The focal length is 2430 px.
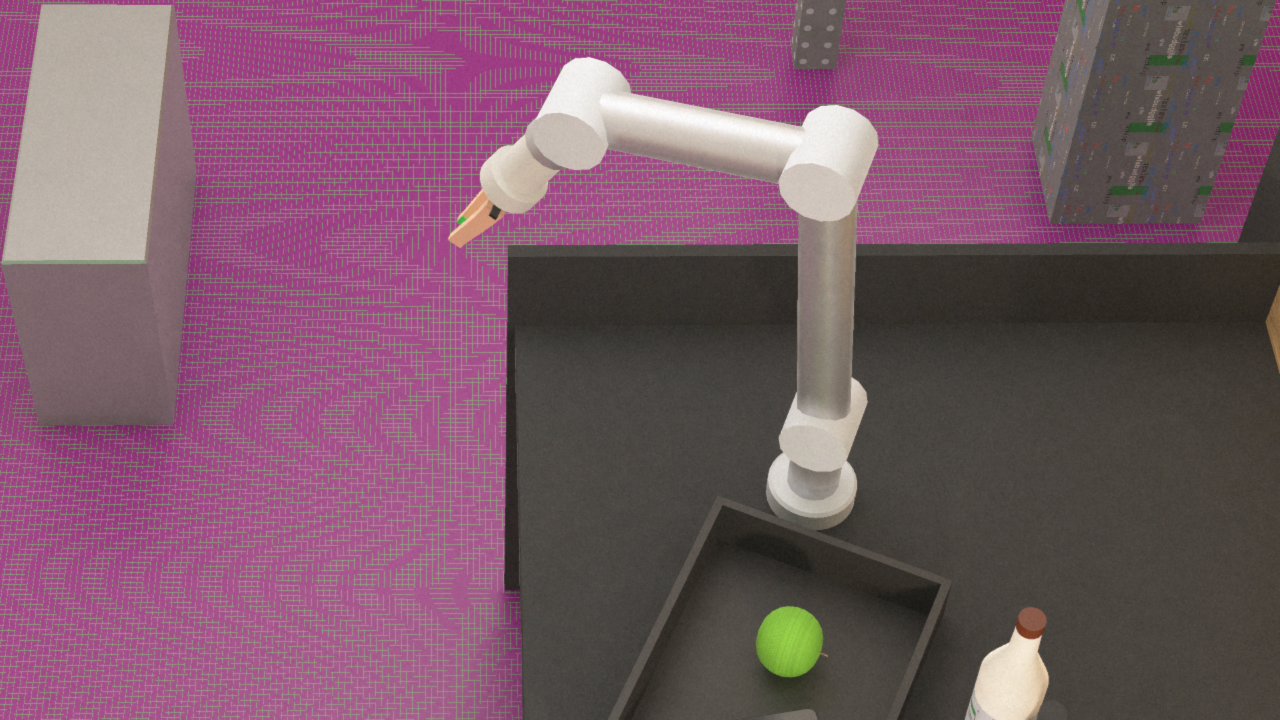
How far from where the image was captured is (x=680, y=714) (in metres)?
2.829

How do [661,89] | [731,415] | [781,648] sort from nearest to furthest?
[781,648]
[731,415]
[661,89]

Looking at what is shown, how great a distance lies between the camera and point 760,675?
286.8cm

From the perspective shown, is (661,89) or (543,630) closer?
(543,630)

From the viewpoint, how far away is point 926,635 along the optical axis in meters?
2.829

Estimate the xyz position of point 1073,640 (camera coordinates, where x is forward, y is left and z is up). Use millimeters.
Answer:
(2924, -523, -338)

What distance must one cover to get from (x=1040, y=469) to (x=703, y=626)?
0.502 meters

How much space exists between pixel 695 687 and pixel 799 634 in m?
0.143

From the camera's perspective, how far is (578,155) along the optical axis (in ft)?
8.735

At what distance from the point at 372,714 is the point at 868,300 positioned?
0.973 m

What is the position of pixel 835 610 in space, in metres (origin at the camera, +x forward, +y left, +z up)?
(2.931, -0.236, -0.303)

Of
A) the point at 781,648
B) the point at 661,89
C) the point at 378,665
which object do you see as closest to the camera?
the point at 781,648

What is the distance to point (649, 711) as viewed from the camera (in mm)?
2829

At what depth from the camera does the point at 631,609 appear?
2.921m

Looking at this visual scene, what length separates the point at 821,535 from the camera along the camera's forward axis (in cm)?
291.1

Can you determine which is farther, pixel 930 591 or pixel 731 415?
pixel 731 415

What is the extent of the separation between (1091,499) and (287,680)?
1.231 metres

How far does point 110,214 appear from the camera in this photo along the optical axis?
3.589 meters

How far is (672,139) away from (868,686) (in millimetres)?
712

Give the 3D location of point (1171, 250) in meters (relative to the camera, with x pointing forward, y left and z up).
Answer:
(3.146, -0.689, 0.142)

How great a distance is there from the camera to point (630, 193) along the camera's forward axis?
420.5cm

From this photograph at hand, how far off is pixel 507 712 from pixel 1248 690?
3.715ft

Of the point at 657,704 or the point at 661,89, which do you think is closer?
the point at 657,704
